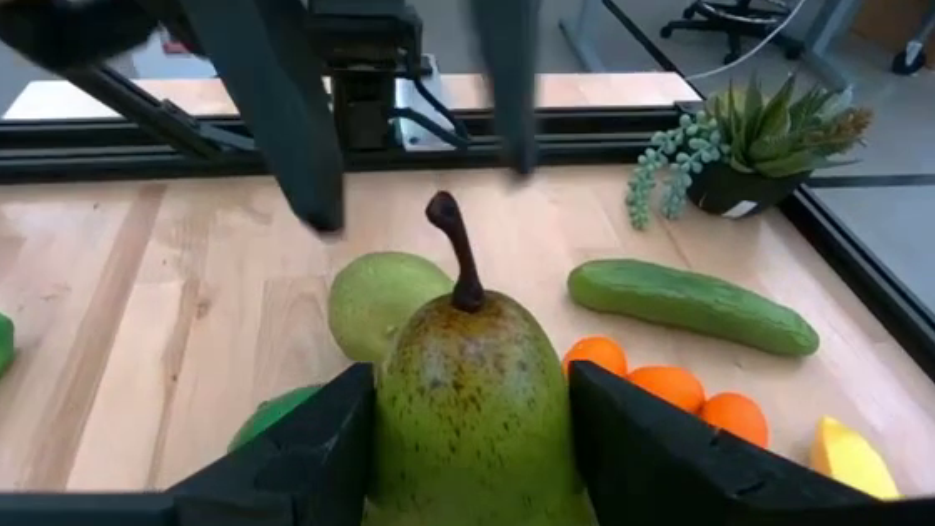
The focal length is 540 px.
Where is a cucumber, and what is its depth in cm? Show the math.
Position in the image: (668, 296)
Edges: (571, 273), (816, 333)
Size in the image = sqrt((816 - 571)^2 + (333 - 273)^2) = 252 px
Real size ≈ 16.1 cm
Depth = focal length * real size / size in the image = 540 * 16.1 / 252 = 34.5 cm
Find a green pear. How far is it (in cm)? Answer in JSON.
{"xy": [478, 518], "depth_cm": 8.4}
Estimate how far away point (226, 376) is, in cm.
33.4
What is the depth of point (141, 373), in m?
0.334
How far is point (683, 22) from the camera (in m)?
2.794
